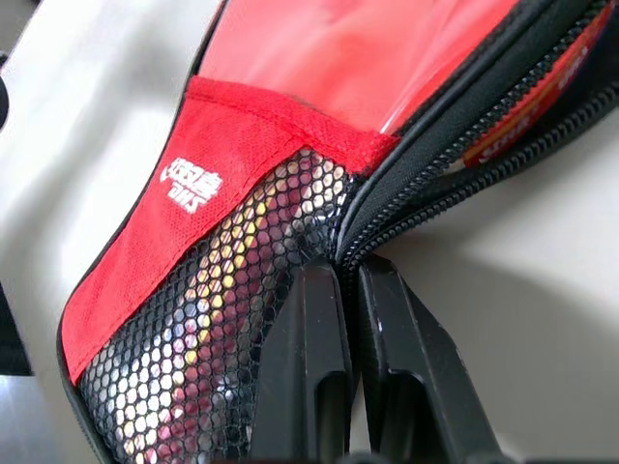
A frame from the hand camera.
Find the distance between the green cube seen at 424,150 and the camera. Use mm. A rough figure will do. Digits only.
green cube not found

Find a red lettered strip. Give the pixel, then the depth in mm.
516,126, 81 millimeters

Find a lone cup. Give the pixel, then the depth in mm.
no lone cup visible

